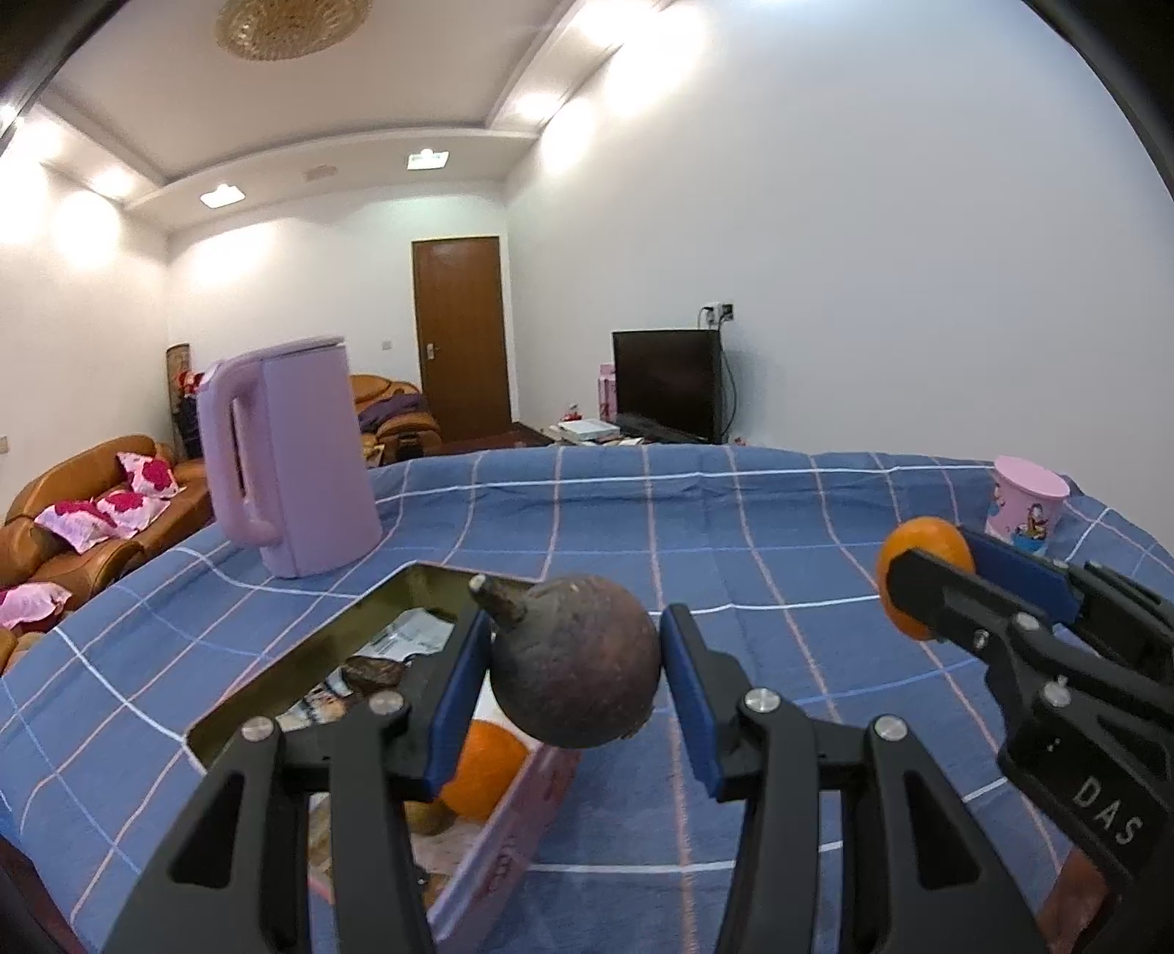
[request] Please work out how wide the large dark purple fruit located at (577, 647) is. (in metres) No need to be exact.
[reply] 0.04 m
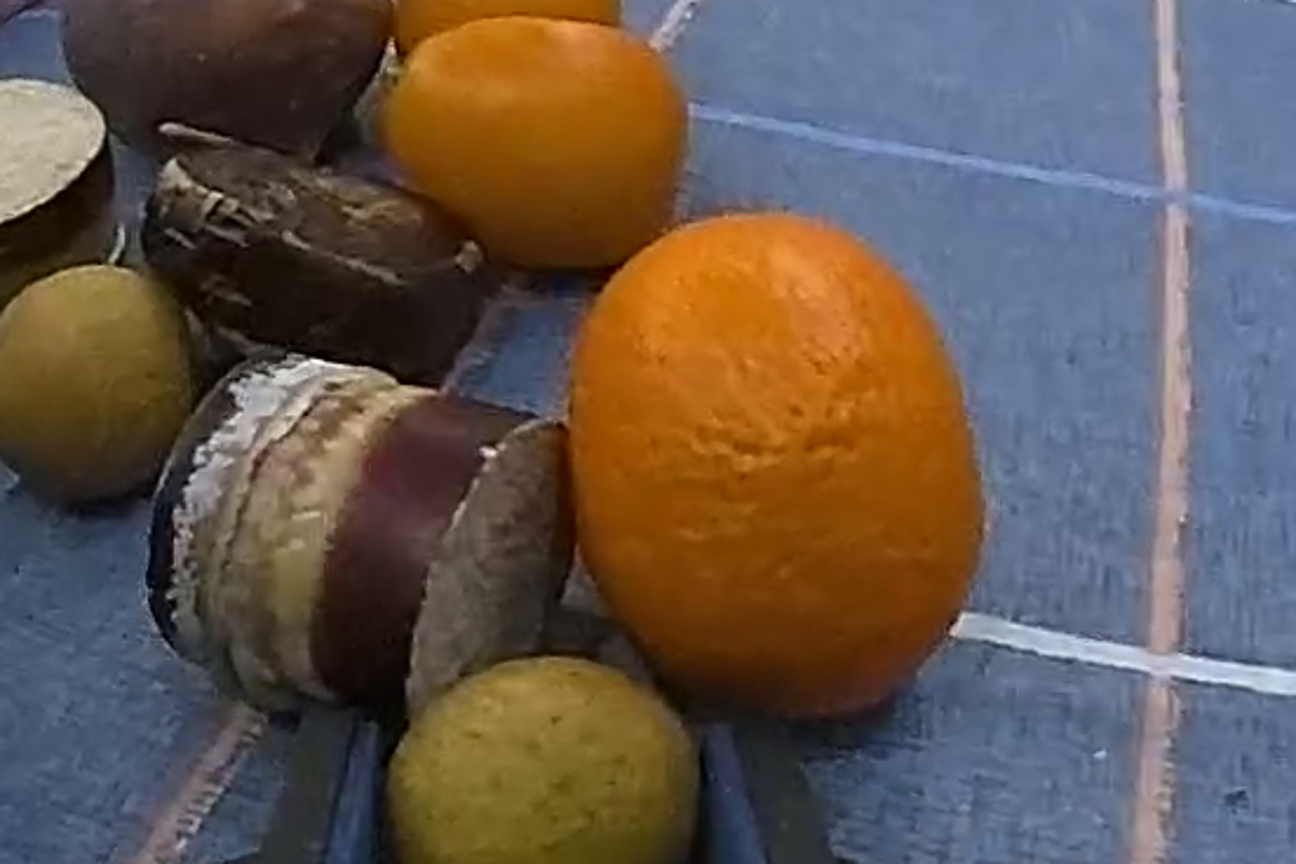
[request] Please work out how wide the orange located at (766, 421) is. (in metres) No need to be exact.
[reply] 0.03 m
